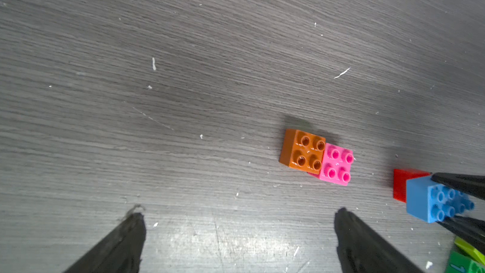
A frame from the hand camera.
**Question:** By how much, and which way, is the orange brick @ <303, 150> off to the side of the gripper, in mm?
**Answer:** right 57 millimeters

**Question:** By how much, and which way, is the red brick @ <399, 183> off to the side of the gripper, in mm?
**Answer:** right 176 millimeters

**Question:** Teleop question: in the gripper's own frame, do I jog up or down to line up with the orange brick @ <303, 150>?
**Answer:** down

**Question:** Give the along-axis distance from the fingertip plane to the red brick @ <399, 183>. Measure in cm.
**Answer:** 10.0 centimeters

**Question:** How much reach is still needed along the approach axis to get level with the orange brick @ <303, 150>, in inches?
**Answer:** 3.2 inches

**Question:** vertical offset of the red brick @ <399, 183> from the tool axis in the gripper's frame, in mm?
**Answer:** down 78 millimeters

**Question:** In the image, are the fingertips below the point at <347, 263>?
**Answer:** no

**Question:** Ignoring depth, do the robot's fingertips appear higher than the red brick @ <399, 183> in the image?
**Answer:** no

